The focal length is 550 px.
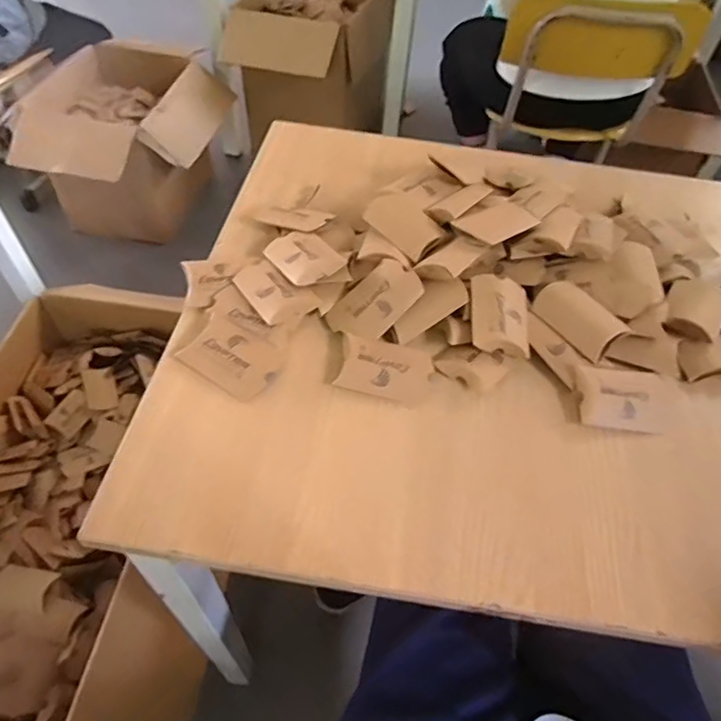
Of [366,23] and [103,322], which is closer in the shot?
[103,322]

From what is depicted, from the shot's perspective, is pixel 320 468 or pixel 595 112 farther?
pixel 595 112

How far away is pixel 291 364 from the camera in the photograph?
501 mm

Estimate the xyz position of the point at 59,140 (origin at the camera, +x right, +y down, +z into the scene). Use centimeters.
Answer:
(-76.8, -56.1, 139.6)

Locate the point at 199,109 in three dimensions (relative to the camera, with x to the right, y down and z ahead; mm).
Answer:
(-448, -701, 1527)

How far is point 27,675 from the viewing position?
0.760 m

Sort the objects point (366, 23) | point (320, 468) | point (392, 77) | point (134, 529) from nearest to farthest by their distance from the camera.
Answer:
point (134, 529)
point (320, 468)
point (366, 23)
point (392, 77)

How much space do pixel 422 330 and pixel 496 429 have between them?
0.118 meters

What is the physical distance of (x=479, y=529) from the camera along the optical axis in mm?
426

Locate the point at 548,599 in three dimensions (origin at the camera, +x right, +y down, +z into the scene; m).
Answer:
(0.136, 0.173, 0.395)

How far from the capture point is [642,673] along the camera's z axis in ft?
1.697

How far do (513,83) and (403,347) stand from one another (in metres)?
1.011

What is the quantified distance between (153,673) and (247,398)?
0.563 m

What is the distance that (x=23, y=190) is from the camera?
171.1 cm

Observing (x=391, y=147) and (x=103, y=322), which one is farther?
(x=103, y=322)

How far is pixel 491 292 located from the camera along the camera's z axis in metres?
0.531

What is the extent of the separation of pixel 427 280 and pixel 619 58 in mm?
949

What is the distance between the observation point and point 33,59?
1.706 metres

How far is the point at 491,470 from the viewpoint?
1.503ft

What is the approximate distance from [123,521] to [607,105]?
52.88 inches

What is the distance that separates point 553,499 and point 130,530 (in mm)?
326

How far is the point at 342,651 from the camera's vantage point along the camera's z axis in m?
1.001

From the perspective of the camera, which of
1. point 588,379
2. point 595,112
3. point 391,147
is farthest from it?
point 595,112
